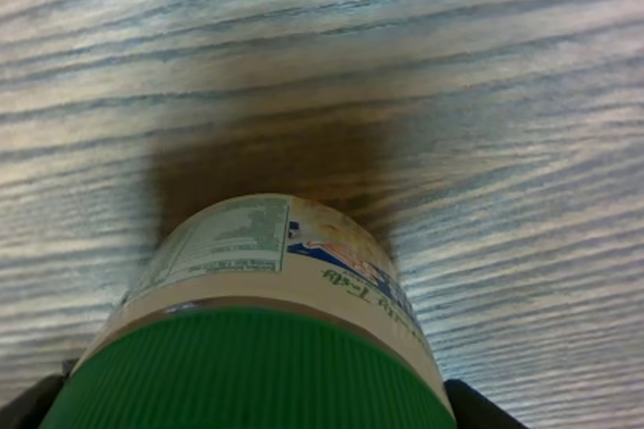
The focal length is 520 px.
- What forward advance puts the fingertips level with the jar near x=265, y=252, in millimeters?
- 11mm
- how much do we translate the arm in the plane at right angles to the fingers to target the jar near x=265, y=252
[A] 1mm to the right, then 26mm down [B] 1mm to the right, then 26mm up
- B
